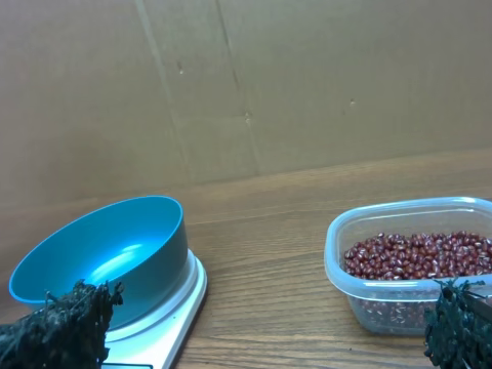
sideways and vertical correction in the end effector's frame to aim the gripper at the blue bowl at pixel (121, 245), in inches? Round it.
Left: 8 inches, down: 7 inches.
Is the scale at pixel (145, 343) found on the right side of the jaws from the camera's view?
No.
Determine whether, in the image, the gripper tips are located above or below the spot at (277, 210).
Below.
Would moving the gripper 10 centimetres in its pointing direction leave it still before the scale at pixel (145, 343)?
Yes.
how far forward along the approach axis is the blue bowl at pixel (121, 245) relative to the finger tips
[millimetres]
268 millimetres.
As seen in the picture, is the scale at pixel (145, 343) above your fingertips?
No.
